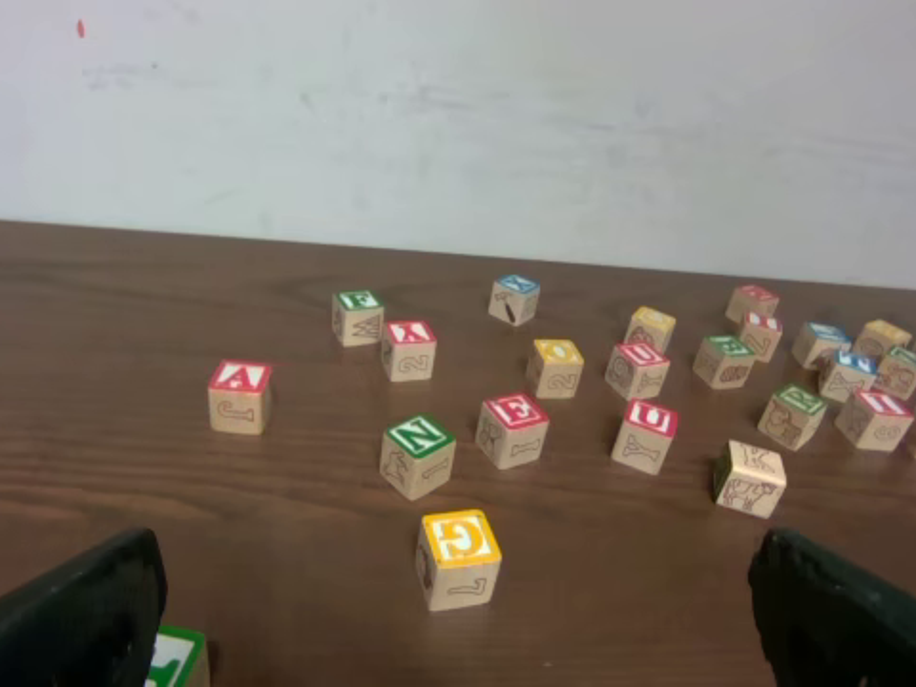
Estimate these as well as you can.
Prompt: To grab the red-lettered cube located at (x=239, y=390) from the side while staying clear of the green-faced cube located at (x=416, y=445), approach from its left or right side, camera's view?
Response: left

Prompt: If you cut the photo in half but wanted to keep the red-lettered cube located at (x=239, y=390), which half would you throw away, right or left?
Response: right

